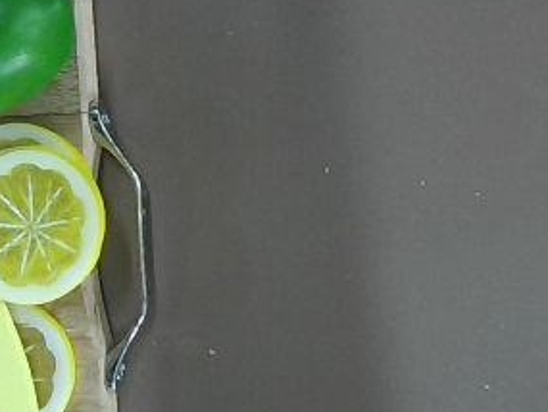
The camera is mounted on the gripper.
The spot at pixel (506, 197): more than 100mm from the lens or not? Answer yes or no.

yes

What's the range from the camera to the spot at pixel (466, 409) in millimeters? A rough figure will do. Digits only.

359

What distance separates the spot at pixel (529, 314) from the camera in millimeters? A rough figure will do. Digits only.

350

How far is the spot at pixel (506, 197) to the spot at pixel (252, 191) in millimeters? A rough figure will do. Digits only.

103

